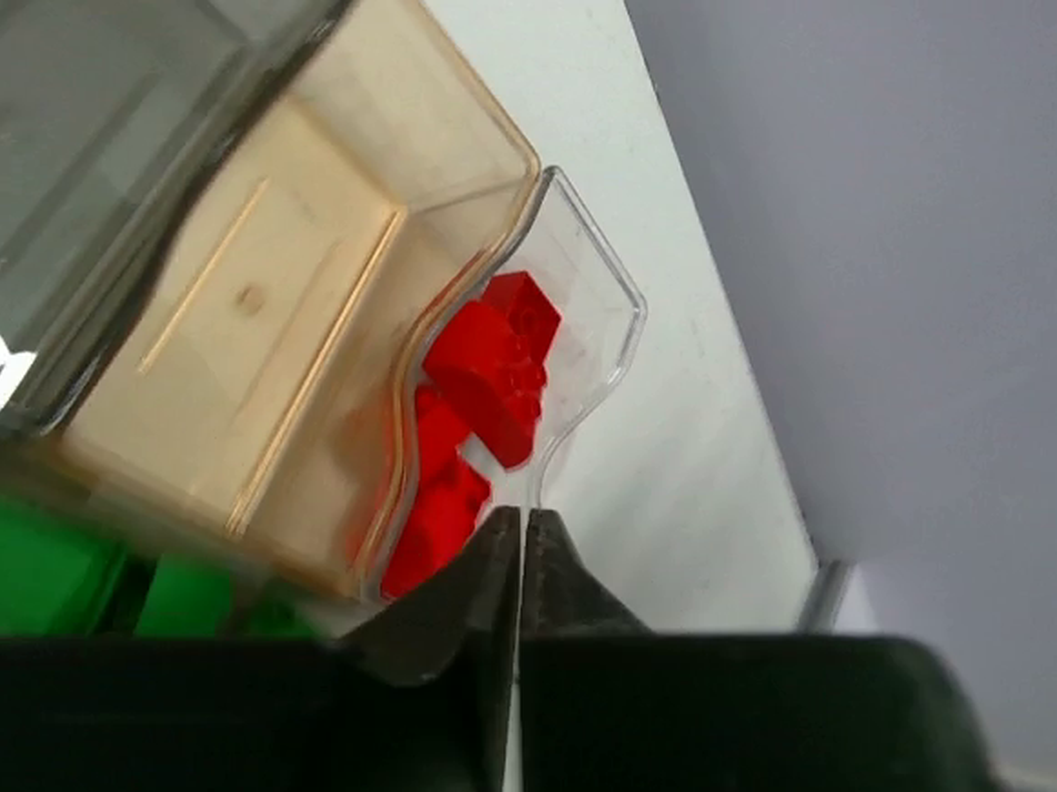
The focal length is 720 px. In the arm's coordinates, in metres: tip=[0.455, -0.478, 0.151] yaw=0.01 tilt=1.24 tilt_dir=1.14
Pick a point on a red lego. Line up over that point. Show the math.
Red lego: pixel (481, 365)
Spot straight below the gripper: (236, 529)
Offset right in the image ≈ 0.055 m
Offset up in the image ≈ 0.055 m
Image right, in the arm's axes = (cos(yaw), sin(yaw)) = (cos(0.01), sin(0.01)) = (1.000, 0.010)
Image up, in the arm's axes = (-sin(yaw), cos(yaw)) = (-0.010, 1.000)
Move = offset right × image right + offset up × image up = 0.055 × (1.000, 0.010) + 0.055 × (-0.010, 1.000) = (0.054, 0.056) m
Goal = tip + move = (0.455, -0.478) + (0.054, 0.056) = (0.509, -0.422) m
Length of the move = √(0.054² + 0.056²) = 0.078 m
Lined up already (within 0.02 m)? 0.078 ≥ 0.02, so no
